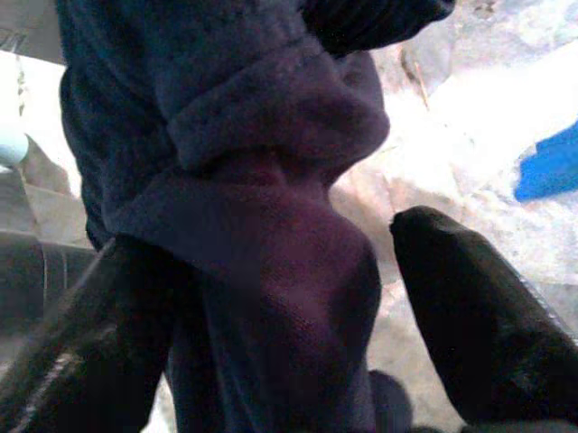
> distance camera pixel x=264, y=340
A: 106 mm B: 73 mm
B
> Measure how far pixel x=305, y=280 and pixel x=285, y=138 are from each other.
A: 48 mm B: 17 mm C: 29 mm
C
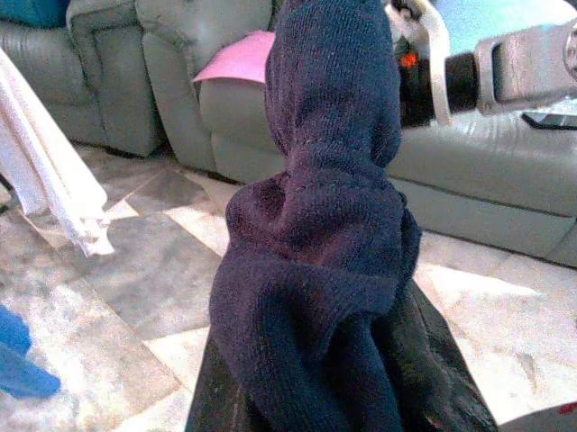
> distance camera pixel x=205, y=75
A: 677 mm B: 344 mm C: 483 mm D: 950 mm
D
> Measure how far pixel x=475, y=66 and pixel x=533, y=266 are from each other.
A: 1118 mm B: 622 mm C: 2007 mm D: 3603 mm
A
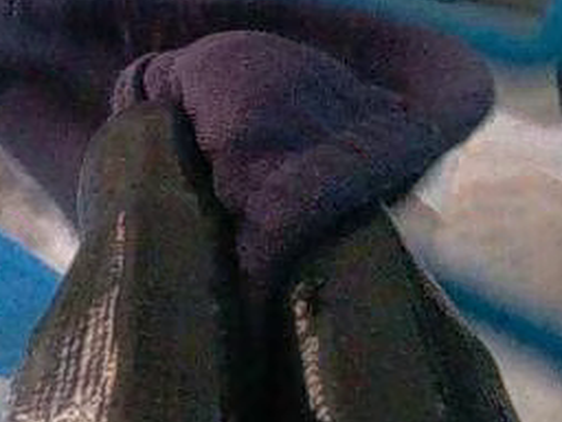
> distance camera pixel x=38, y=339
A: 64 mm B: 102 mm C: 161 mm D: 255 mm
A
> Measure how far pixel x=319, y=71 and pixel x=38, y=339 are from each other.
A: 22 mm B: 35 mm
B
